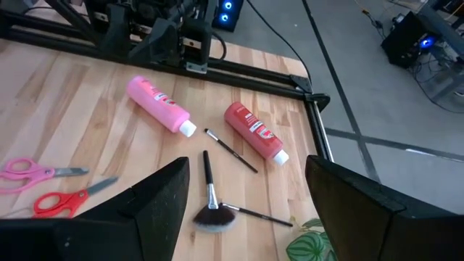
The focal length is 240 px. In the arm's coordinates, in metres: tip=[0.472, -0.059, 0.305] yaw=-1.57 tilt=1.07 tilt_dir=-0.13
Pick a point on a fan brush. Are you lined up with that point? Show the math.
Fan brush: at (214, 216)
Spot straight below the gripper: below the picture
Error right in the picture ≈ 0.033 m
Error up in the picture ≈ 0.083 m
Picture right, in the arm's axes = (cos(yaw), sin(yaw)) = (cos(-1.57), sin(-1.57)) = (0.001, -1.000)
Picture up, in the arm's axes = (-sin(yaw), cos(yaw)) = (1.000, 0.001)
Move = error right × picture right + error up × picture up = 0.033 × (0.001, -1.000) + 0.083 × (1.000, 0.001) = (0.083, -0.033) m
New position = tip + move = (0.472, -0.059) + (0.083, -0.033) = (0.555, -0.092) m
Distance to move = √(0.083² + (-0.033)²) = 0.089 m
Lined up (within 0.02 m)? 0.089 ≥ 0.02, so no
